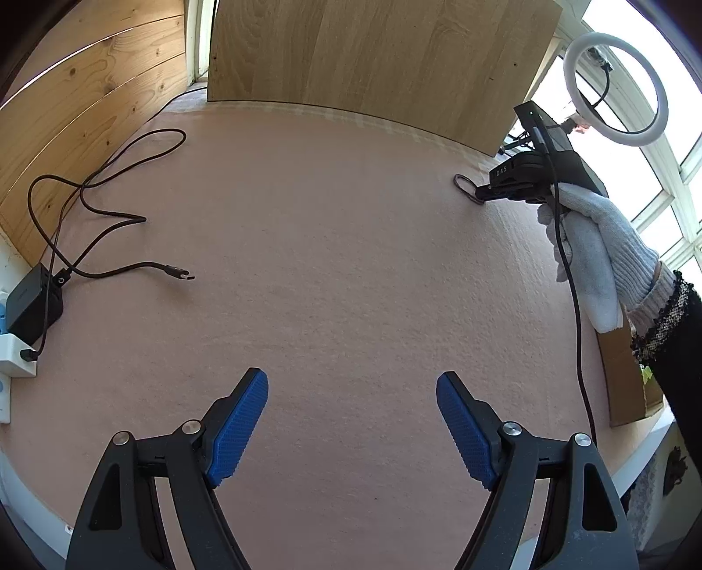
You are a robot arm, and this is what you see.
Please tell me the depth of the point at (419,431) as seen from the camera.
16.9cm.
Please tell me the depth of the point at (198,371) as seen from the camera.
15.2cm.
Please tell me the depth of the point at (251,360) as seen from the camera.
16.6cm.
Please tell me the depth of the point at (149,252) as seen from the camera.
17.9cm.
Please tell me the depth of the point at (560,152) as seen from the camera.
16.8cm.
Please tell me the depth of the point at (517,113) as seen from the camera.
20.4cm.
